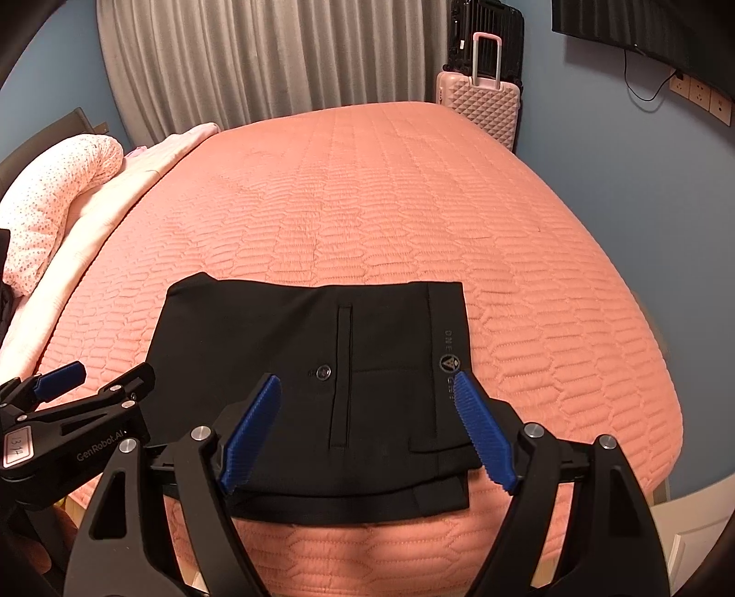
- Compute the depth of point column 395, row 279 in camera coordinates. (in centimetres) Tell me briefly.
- I'd say 31.1 centimeters.
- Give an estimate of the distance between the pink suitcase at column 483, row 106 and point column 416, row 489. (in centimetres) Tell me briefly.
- Somewhere around 147.5 centimeters.
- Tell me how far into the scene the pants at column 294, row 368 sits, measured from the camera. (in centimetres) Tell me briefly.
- Maybe 22.1 centimeters.
